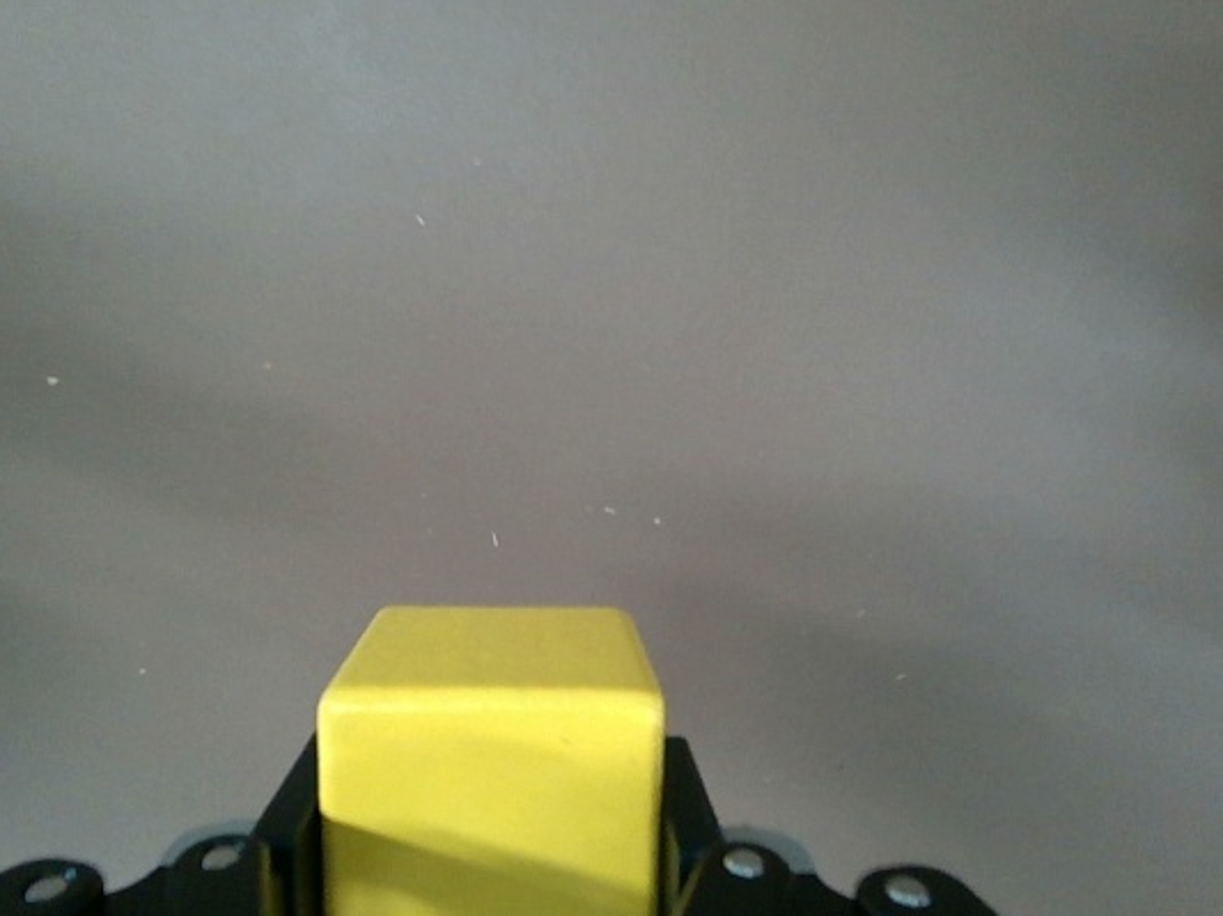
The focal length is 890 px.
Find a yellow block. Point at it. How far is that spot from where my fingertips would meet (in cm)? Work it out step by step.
Where the fingertips would meet: at (507, 784), depth ≈ 16.4 cm
Yellow block: at (492, 738), depth ≈ 12.6 cm
Forward = object depth - fingertip depth = 12.6 - 16.4 = -3.8 cm
Right of the fingertips ≈ 0.0 cm
Down from the fingertips ≈ -2.0 cm
Straight-line distance = √(forward² + right² + down²) = √((-3.8)² + 0.0² + (-2.0)²) = 4.3 cm
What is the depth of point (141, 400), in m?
0.41
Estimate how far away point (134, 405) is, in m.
0.41
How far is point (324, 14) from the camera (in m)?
0.36
